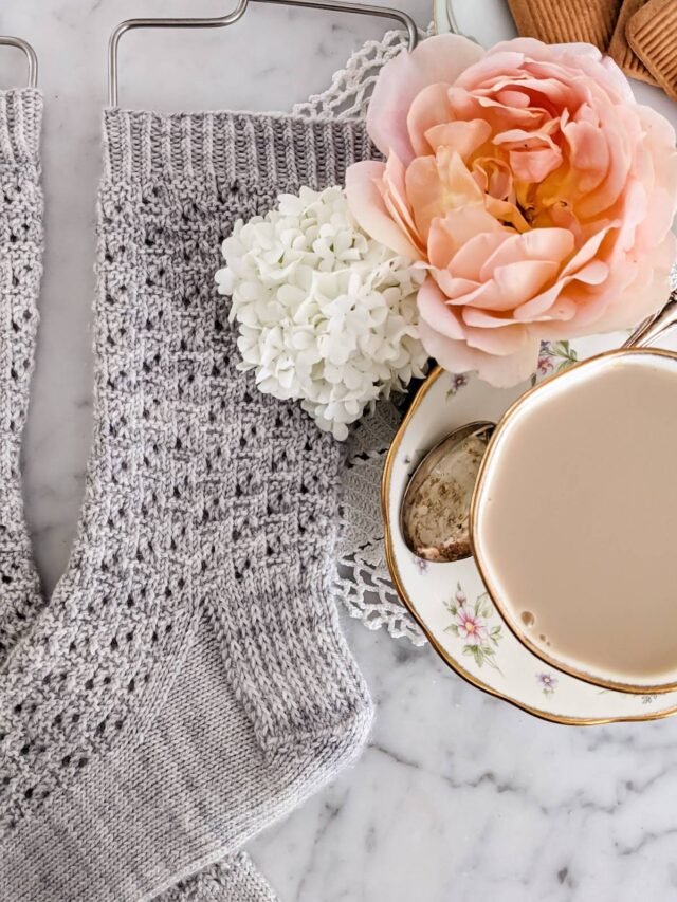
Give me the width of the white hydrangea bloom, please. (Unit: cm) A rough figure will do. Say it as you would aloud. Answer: Six centimetres
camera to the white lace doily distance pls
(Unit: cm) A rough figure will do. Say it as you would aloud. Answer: Forty-two centimetres
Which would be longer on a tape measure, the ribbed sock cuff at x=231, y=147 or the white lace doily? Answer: The white lace doily
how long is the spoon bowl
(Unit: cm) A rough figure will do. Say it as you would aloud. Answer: Four centimetres
